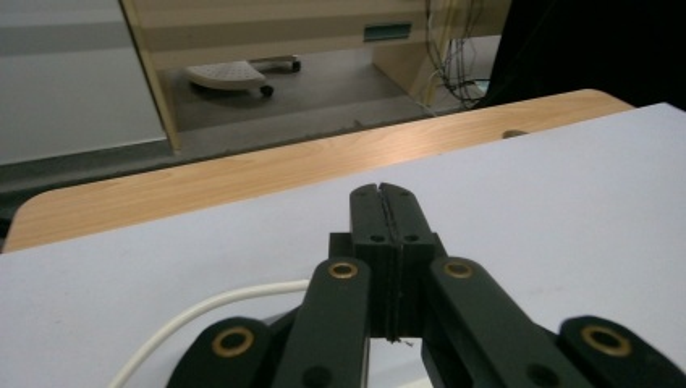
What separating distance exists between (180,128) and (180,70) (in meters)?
0.593

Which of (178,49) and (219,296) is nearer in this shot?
(219,296)

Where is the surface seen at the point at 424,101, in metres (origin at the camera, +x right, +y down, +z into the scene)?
(0.403, -0.464, 1.742)

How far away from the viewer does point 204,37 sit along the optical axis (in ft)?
3.818

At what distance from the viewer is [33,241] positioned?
11.52 inches

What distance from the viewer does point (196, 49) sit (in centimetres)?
117.5

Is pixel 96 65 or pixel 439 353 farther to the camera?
pixel 96 65

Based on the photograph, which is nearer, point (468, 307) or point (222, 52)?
point (468, 307)

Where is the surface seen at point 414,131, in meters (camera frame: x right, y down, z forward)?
(0.091, -0.080, 0.450)

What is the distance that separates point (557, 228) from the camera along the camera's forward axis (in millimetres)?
309

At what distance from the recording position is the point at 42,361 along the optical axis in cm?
20.6

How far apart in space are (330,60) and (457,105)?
0.794 m

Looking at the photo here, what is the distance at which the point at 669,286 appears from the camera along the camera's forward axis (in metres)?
0.270

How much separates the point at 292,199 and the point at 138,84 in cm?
110.0

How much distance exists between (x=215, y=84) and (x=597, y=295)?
165.4 centimetres

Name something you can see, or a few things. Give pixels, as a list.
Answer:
- white cable (199, 309)

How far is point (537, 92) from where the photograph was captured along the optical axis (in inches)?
53.53

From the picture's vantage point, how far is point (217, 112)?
1.577 meters
